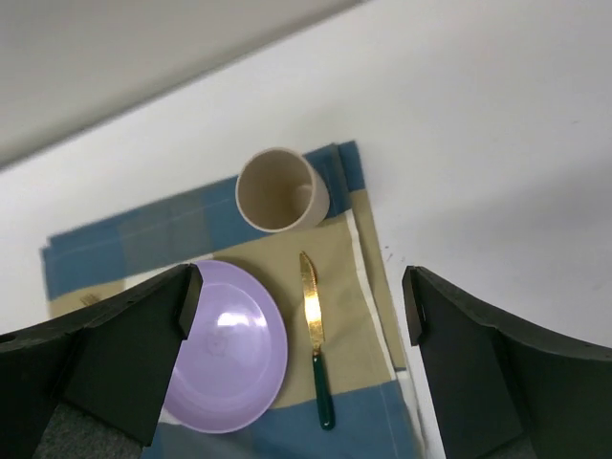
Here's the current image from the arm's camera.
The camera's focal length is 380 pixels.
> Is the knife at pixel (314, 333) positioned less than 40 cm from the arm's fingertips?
yes
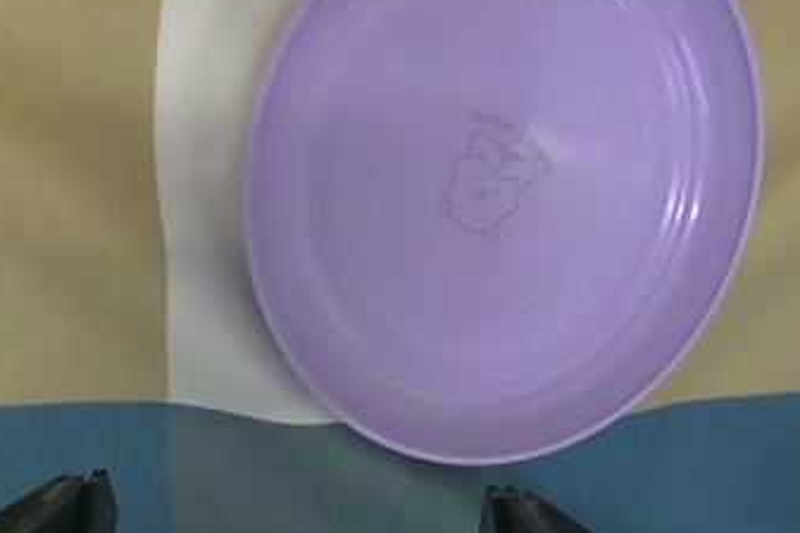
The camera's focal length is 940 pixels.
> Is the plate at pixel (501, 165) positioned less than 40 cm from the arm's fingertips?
yes
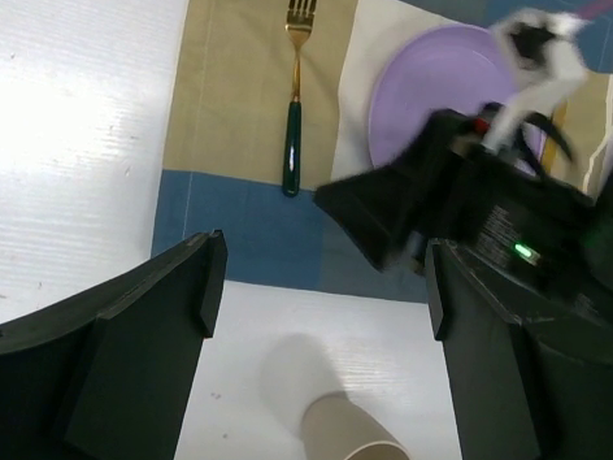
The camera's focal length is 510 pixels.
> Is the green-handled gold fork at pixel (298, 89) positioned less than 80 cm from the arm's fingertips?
yes
